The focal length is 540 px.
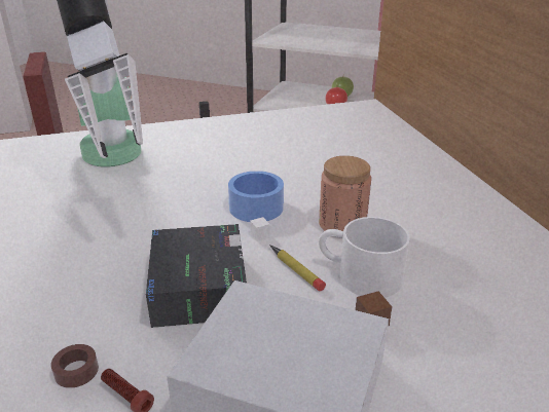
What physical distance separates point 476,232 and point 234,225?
0.397 meters

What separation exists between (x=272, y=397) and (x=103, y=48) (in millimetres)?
517

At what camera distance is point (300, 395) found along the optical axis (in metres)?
0.521

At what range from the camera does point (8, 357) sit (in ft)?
2.146

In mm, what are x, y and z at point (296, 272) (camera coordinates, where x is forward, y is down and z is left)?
(787, 97, -32)

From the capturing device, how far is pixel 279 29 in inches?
71.27

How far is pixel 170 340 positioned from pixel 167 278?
0.077 meters

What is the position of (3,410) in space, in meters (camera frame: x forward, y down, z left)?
(0.589, 0.221, 0.293)

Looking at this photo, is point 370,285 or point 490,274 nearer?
point 370,285

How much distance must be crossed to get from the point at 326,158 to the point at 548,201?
1.381 ft

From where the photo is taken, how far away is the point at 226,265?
716mm

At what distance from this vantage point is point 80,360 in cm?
64.9

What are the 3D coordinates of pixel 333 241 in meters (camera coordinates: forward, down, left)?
(0.862, 0.057, -0.094)

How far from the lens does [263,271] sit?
2.613ft

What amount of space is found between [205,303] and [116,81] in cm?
54.7

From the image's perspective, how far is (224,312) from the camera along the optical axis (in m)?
0.620

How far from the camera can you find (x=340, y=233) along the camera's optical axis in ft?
2.509

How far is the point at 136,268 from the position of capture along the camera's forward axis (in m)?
0.802

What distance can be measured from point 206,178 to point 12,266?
0.377 meters
